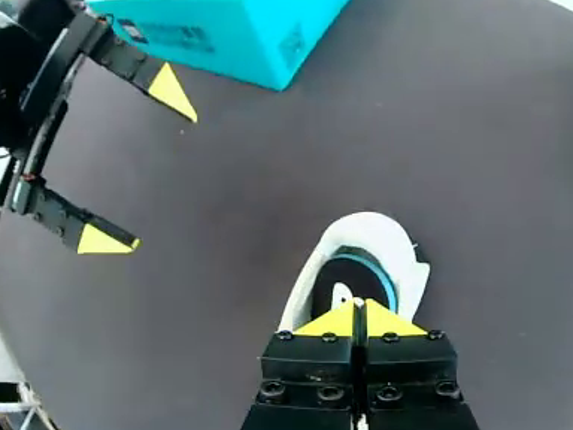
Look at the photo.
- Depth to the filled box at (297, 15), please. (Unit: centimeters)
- About 28.0 centimeters.
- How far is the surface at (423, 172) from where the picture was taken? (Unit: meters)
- 0.269 meters from the camera.
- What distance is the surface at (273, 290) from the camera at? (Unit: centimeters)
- I'd estimate 28.6 centimeters.
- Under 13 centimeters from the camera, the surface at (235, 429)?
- Nope
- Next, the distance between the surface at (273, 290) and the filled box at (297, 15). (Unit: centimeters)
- Looks like 27.4 centimeters.
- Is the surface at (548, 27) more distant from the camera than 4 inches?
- Yep
